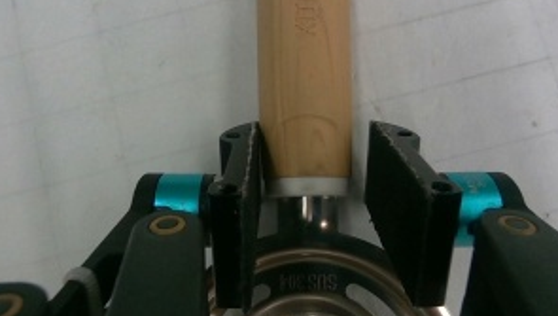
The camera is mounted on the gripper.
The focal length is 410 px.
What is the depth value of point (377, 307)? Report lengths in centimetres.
Roughly 8.4 centimetres.
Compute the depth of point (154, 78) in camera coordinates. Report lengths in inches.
Roughly 4.5 inches.
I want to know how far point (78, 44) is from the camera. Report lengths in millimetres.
Roughly 115 millimetres.
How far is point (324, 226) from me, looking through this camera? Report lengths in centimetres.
Roughly 8.9 centimetres.
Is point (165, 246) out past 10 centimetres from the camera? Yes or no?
No.
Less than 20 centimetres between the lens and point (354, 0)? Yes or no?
Yes.
